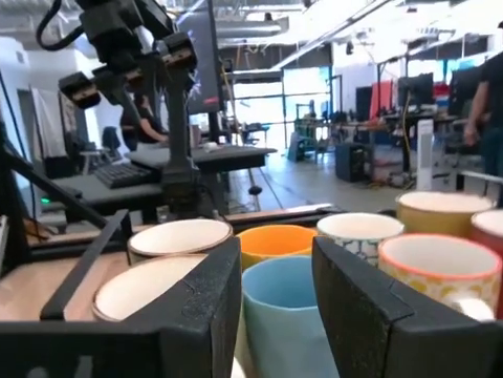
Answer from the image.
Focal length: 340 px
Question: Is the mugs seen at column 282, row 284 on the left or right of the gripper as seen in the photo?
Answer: Right, I think.

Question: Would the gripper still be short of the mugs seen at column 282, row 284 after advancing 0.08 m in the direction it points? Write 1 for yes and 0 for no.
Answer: 1

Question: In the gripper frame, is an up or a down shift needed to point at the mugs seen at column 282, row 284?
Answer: Move down.

